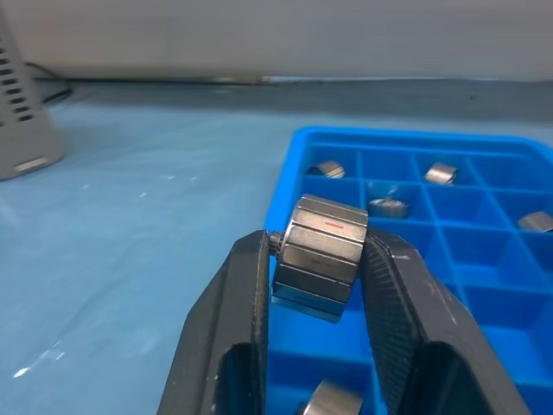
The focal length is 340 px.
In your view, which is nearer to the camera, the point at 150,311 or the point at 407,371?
the point at 407,371

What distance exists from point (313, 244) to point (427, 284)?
0.030 m

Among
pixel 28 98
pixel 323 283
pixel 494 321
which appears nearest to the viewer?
pixel 323 283

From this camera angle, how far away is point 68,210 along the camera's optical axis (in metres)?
0.329

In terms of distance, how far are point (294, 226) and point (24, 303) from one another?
0.239m

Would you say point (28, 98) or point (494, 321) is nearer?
point (494, 321)

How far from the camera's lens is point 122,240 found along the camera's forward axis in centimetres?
28.9

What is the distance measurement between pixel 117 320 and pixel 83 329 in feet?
0.070

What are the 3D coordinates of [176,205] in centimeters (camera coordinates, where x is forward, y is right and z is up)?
(33.3, -10.2, 0.1)

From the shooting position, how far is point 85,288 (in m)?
0.244

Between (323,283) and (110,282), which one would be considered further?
(110,282)

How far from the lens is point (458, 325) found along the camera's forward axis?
59mm

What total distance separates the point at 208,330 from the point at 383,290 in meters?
0.038

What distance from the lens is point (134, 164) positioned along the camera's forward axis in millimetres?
410

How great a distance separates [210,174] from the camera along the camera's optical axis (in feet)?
1.257

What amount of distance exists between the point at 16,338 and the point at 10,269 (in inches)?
3.08

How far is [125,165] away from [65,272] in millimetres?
183

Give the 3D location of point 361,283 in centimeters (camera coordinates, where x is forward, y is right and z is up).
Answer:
(9.0, 2.2, -2.0)

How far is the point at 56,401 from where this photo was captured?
0.578 ft

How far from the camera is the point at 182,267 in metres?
0.261

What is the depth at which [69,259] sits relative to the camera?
0.270 m

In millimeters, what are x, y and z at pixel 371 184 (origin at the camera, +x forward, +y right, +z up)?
(295, 79, 19)

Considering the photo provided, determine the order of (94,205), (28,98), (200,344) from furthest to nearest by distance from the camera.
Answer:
(28,98) > (94,205) > (200,344)
